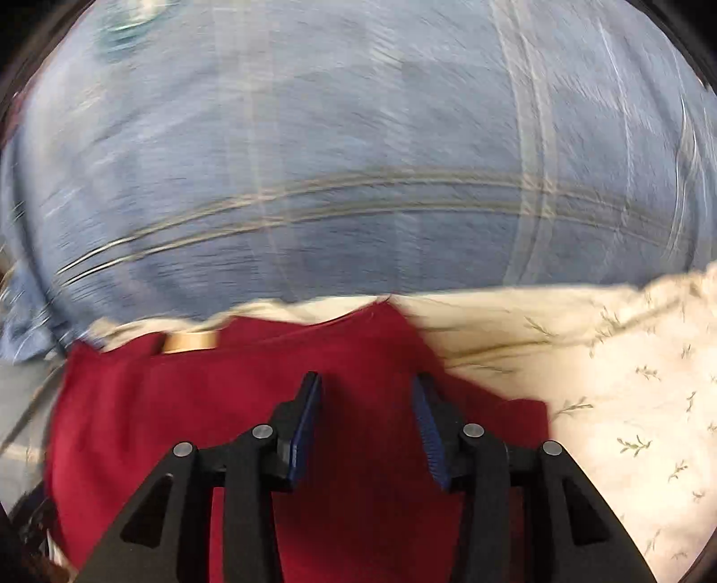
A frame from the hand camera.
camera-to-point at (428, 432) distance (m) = 0.083
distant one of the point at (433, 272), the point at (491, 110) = point at (433, 272)
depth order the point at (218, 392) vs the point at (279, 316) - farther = point at (279, 316)
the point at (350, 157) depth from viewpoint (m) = 0.096
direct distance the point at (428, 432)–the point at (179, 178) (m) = 0.149
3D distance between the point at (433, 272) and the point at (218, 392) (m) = 0.123
